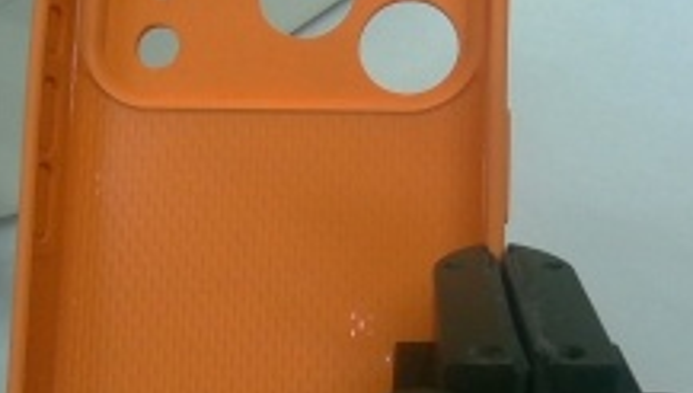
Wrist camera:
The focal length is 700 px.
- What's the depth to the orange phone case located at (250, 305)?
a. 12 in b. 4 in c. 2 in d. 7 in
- b. 4 in
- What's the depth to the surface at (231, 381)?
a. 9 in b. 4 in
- b. 4 in
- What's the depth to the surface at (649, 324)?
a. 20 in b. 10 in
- b. 10 in
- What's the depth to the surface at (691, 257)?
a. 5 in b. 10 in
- b. 10 in
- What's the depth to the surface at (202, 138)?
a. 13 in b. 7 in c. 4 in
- c. 4 in
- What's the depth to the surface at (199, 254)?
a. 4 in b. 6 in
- a. 4 in
